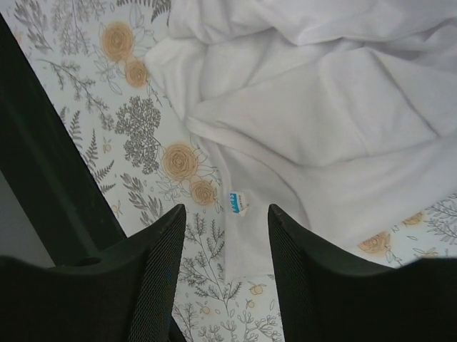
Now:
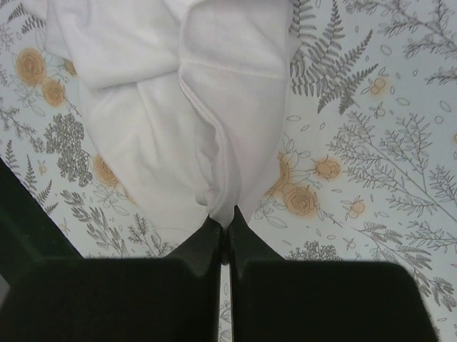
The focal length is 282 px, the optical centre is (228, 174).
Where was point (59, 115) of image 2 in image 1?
[137, 97]
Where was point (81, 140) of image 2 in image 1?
[155, 127]
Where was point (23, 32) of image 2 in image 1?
[118, 4]
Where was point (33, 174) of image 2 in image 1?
[95, 150]
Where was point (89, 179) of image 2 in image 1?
[154, 169]
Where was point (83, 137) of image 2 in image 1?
[159, 124]
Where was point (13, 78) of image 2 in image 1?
[96, 49]
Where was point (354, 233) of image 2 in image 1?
hidden
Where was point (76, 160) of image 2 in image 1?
[144, 146]
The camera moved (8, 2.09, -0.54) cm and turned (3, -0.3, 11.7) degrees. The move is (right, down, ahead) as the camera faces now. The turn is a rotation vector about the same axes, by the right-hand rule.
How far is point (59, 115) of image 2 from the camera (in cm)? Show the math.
In image 1: (137, 97)
Lens distortion: small
With the camera's turn undone = (137, 97) rotated by (-3, 0.3, -11.7) degrees = (128, 132)
Disparity in x = 128 - 59 = 69 px
Pixels from centre = 128 - 228 = -100 px
Depth = (focal length * move right - pixels from centre * move ahead) / disparity = (282 * 8 - (-100) * (-0.54)) / 69 = (2256 - 54) / 69 = 2202 / 69 = 31.9 cm
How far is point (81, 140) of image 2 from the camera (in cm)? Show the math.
In image 1: (155, 127)
Lens distortion: small
With the camera's turn undone = (155, 127) rotated by (-3, 0.3, -11.7) degrees = (151, 157)
Disparity in x = 151 - 81 = 70 px
Pixels from centre = 151 - 228 = -77 px
Depth = (focal length * move right - pixels from centre * move ahead) / disparity = (282 * 8 - (-77) * (-0.54)) / 70 = (2256 - 41.58) / 70 = 2214.42 / 70 = 31.6 cm
